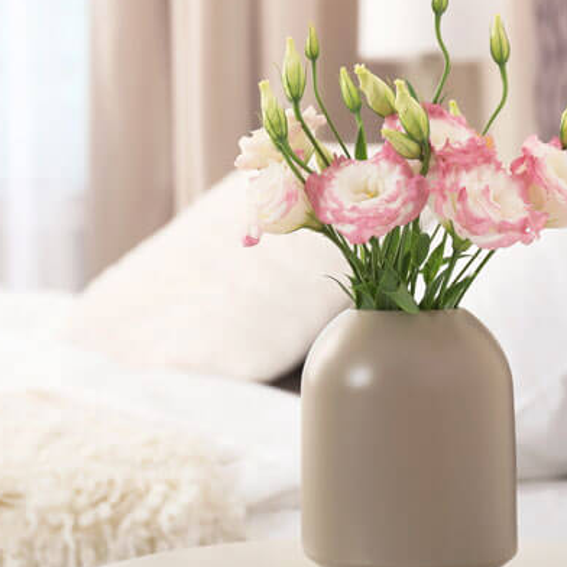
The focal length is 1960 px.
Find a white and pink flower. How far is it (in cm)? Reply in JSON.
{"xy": [368, 194], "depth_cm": 118.6}
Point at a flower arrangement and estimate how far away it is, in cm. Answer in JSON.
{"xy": [410, 180], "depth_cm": 118.0}
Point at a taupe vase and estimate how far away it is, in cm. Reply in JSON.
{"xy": [407, 454], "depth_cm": 121.4}
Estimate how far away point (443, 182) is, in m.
1.185
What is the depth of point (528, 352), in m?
1.662
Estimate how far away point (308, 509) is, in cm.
124.8
